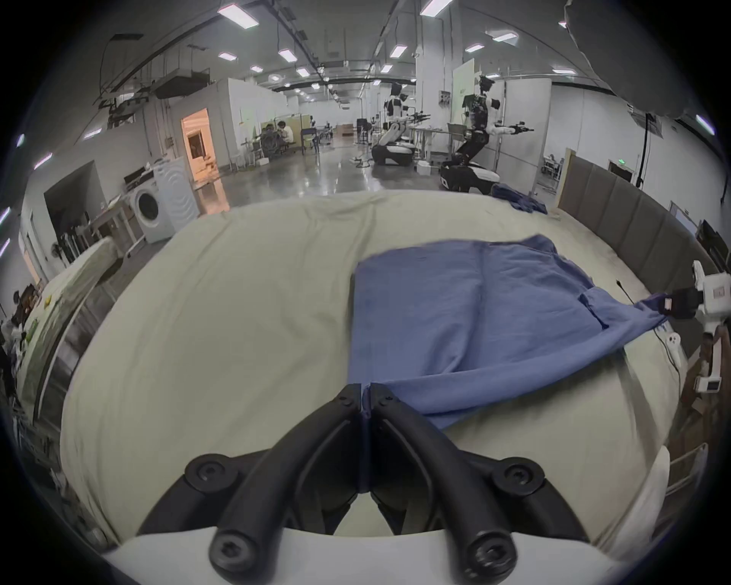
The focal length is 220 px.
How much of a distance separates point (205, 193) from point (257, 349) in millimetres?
5102

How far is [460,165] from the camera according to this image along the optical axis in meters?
2.070

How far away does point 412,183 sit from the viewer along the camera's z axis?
8.487 feet

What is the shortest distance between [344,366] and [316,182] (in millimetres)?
3190

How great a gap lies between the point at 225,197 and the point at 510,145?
177.94 inches

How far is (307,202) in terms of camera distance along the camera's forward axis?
2.451 feet

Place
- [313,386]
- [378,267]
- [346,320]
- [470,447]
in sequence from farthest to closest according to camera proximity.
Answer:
[378,267]
[346,320]
[313,386]
[470,447]

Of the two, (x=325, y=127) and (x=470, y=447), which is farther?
(x=325, y=127)

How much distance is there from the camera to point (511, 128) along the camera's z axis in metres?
1.556

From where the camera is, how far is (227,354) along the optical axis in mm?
277

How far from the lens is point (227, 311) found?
1.125ft

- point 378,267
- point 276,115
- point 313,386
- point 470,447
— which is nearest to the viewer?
point 470,447

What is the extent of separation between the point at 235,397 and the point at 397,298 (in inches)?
10.67

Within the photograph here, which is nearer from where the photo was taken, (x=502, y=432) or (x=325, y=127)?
(x=502, y=432)

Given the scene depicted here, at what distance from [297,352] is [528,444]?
331mm

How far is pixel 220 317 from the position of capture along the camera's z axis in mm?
331

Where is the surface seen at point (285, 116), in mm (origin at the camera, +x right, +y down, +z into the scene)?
(-2386, -5280, 4750)

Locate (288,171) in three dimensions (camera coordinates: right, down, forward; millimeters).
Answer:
(-1529, -2418, 3696)

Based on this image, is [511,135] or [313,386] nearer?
[313,386]

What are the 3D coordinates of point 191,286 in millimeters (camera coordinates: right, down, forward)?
(-410, -17, 403)

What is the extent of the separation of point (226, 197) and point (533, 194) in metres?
4.596

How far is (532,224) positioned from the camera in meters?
0.645

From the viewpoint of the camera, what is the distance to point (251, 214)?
70.1 cm
